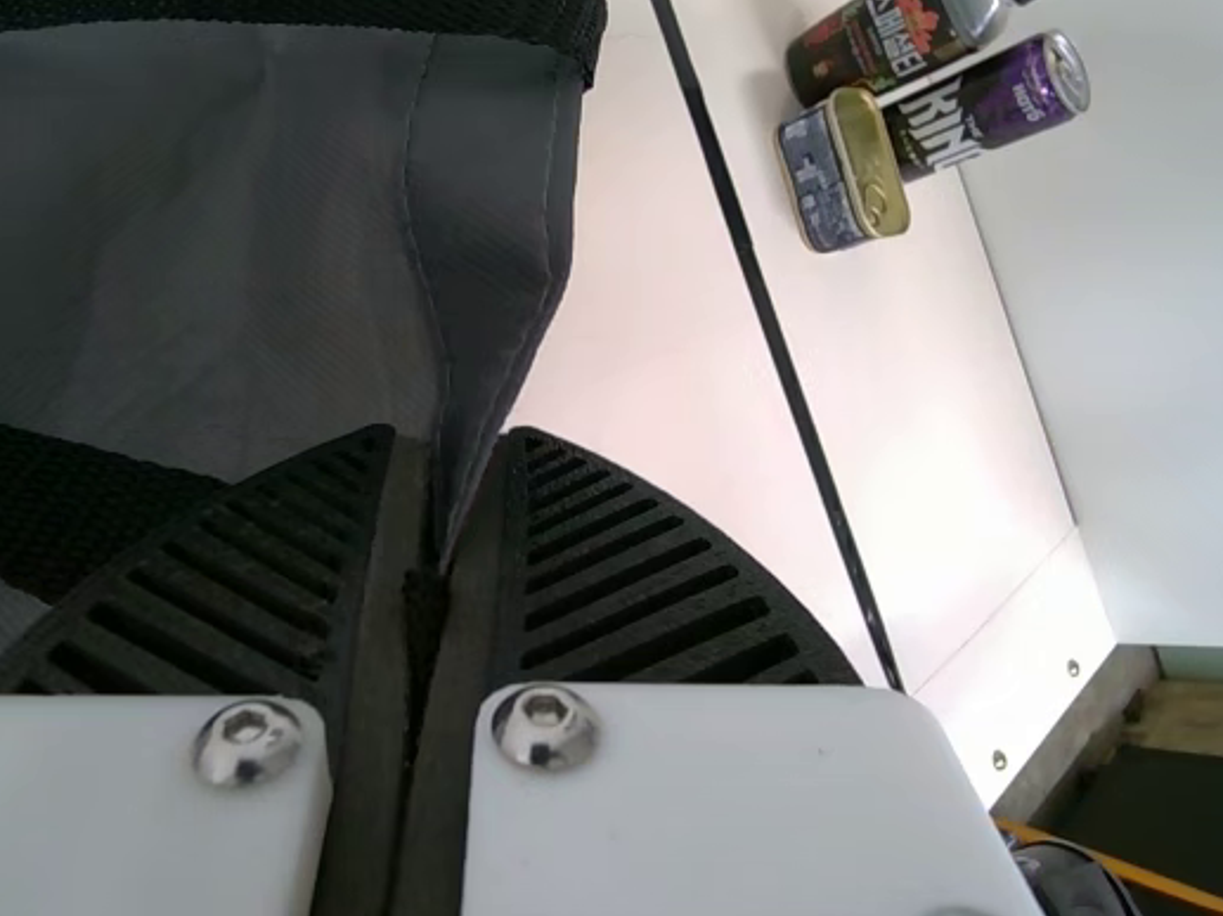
**Question:** How broad is the tin at (838,162)? Use a full sentence.
**Answer:** Width-wise, the tin at (838,162) comes in at 6.8 cm.

